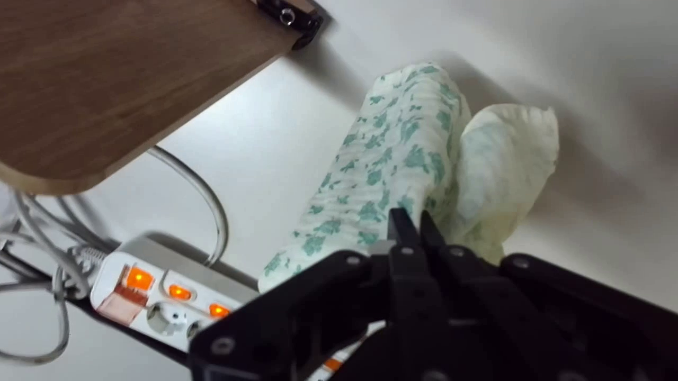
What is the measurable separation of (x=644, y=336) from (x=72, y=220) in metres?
0.48

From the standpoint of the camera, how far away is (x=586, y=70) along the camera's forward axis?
347 mm

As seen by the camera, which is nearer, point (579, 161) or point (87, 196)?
point (579, 161)

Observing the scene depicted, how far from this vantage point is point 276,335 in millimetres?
89

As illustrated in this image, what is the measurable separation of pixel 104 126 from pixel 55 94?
0.070 ft

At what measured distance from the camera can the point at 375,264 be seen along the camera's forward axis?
12.8cm

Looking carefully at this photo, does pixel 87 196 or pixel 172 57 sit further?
pixel 87 196

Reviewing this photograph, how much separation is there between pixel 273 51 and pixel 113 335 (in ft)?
1.24

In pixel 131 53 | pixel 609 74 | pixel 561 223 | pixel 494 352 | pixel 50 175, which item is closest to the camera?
pixel 494 352

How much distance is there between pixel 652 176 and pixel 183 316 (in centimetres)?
47.9

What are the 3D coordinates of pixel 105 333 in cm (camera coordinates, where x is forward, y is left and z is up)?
(44.5, 27.0, -16.1)

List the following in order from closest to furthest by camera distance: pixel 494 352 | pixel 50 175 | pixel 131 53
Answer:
pixel 494 352 < pixel 50 175 < pixel 131 53

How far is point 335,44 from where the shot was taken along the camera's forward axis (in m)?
0.35

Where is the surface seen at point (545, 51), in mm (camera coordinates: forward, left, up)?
(344, -181, 125)

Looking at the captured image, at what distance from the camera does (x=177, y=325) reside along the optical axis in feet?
1.30

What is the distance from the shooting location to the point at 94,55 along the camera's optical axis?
0.18m

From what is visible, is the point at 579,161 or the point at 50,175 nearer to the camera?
the point at 50,175

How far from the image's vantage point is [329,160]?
385 mm

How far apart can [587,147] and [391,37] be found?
213 mm

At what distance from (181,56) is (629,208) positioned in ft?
1.38

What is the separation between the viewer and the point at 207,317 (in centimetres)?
38.7

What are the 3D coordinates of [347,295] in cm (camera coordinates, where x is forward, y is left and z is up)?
(11.6, -0.2, -3.1)

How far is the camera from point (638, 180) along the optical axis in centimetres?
37.5
